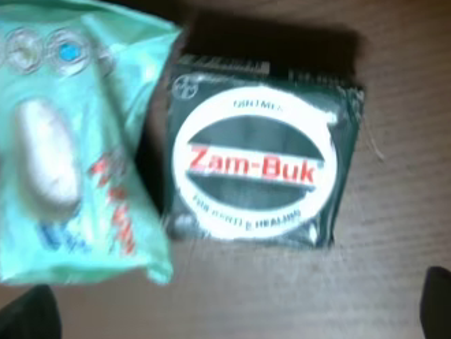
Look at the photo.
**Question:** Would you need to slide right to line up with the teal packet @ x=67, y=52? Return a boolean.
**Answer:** False

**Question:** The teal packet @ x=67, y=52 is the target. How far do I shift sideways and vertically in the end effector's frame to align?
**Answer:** Left: 5.1cm, up: 4.3cm.

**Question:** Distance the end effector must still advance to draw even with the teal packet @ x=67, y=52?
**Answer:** Roughly 6.8cm.

